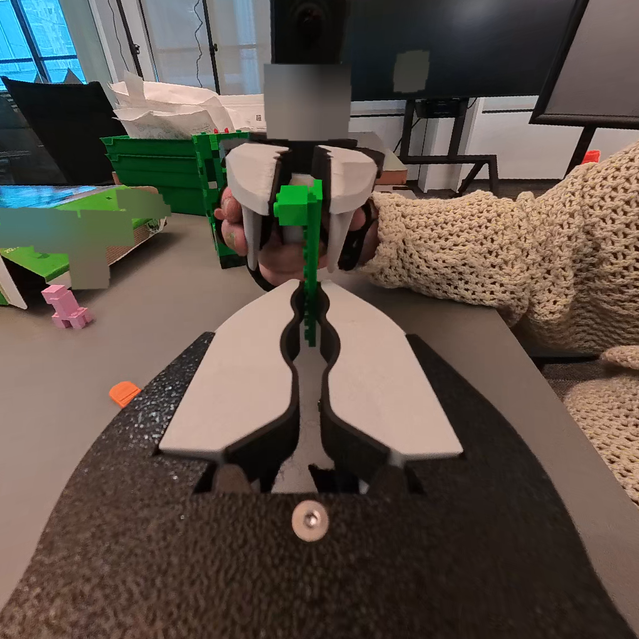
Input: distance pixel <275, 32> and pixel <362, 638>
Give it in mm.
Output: 246
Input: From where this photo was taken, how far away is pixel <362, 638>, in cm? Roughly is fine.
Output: 4
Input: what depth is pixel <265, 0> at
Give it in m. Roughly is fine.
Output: 2.98
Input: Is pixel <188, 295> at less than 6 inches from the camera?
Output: No
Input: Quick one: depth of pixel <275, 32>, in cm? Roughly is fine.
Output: 17
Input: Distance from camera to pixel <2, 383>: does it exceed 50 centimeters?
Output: No
